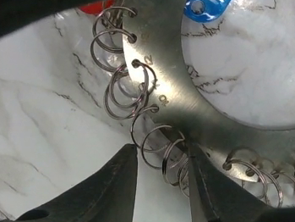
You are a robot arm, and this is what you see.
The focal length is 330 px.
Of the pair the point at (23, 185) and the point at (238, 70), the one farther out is the point at (23, 185).
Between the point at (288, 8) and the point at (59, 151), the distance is 13.4 cm.
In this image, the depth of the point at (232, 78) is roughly 15.2 cm.
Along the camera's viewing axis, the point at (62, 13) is 16.5 cm out.
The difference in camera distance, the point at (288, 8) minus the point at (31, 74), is -3.7 cm.
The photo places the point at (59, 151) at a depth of 18.3 cm.
